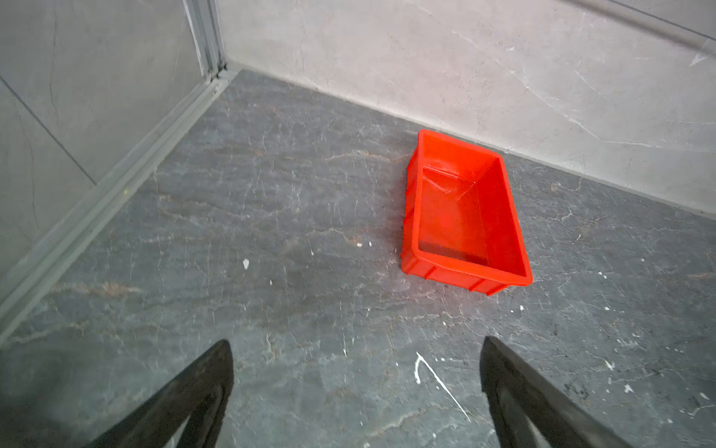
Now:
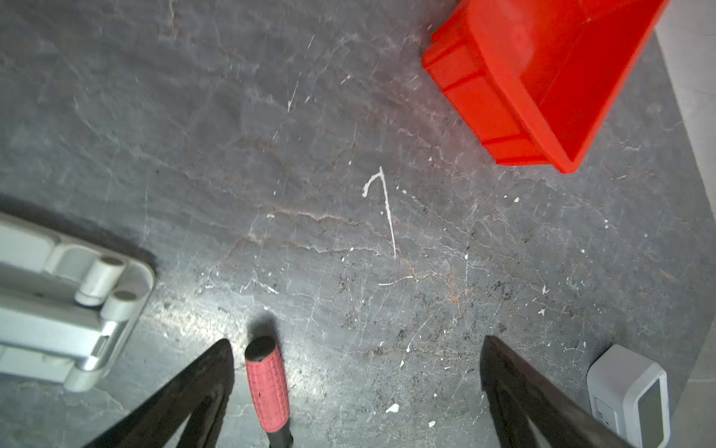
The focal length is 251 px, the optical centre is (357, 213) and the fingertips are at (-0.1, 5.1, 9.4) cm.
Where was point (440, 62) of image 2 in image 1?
[413, 269]
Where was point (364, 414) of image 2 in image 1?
out of view
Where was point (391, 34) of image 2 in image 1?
[378, 269]
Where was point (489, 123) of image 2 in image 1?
[462, 280]
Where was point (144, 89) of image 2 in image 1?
[266, 402]
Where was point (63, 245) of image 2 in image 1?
out of view
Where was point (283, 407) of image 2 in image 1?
out of view
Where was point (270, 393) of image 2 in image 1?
out of view
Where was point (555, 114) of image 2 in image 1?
[494, 256]
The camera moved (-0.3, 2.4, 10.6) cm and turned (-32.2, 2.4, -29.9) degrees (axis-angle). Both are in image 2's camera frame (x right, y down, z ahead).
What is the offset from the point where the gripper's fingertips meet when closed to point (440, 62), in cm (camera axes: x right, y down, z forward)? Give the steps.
Same point in image 1: (413, 269)
Lens distortion: small, but non-square pixels can throw off triangulation
Depth ~ 17.9 cm
Right of the camera ~ 6.0 cm
Down from the camera ~ -10.0 cm
From the fingertips = (right, down, depth) - fingertips = (6.0, -10.0, 17.9) - (-0.1, 5.1, 9.4) = (6.1, -15.1, 8.5) cm
Between the fingers? no
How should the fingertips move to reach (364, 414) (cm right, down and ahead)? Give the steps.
Same point in image 1: out of view, so can't triangulate
Depth ~ 21.1 cm
Right of the camera ~ 0.6 cm
Down from the camera ~ 15.8 cm
From the fingertips = (right, down, depth) - fingertips = (0.6, 15.8, 21.1) - (-0.1, 5.1, 9.4) = (0.7, 10.7, 11.7) cm
Between the fingers? no
